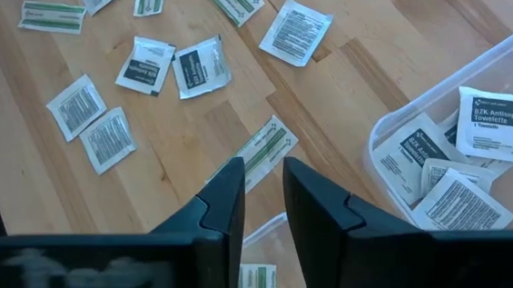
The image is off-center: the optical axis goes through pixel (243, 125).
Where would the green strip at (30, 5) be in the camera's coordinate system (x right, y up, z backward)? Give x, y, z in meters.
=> [-0.259, 0.142, -0.358]
